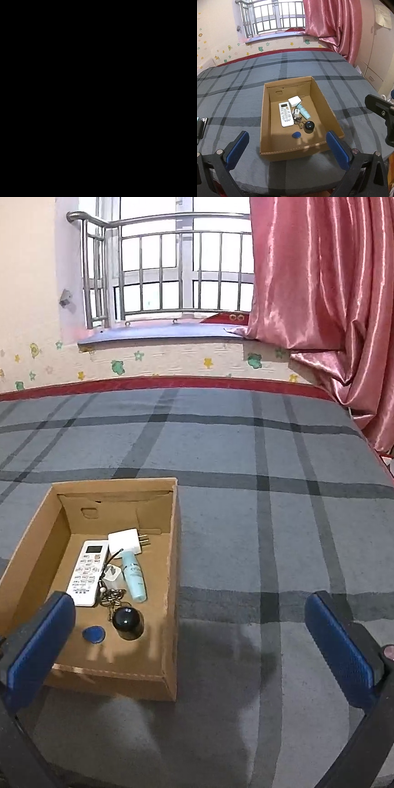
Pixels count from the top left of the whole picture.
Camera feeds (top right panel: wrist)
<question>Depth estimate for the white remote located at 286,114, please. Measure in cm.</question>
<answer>The depth is 37.6 cm.</answer>
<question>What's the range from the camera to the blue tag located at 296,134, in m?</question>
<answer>It's 0.331 m away.</answer>
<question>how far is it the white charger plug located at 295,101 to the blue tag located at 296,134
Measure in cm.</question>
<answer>I'd say 15.2 cm.</answer>
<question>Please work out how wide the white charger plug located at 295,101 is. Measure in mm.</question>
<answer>I'd say 55 mm.</answer>
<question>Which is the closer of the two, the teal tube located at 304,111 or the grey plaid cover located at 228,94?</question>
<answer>The teal tube, it seems.</answer>
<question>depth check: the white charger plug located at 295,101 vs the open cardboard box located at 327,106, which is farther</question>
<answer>The farther one is the white charger plug.</answer>
